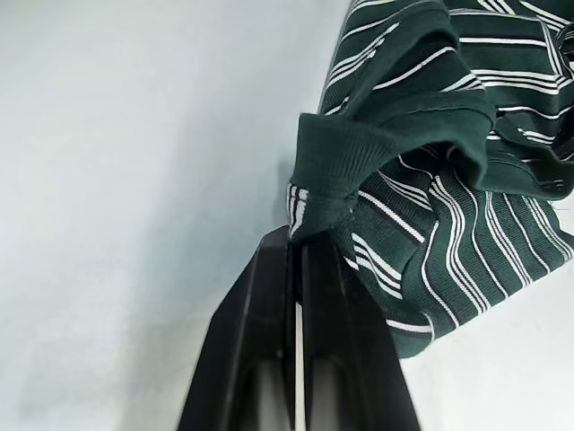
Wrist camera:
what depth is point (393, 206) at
118 millimetres from the camera.
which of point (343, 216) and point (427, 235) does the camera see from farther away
Point (427, 235) lies farther out.
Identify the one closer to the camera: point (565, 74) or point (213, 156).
point (213, 156)
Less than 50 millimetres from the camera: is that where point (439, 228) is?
No.
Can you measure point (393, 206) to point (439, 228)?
Straight line: 25 millimetres.
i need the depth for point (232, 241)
I'd estimate 128 millimetres.
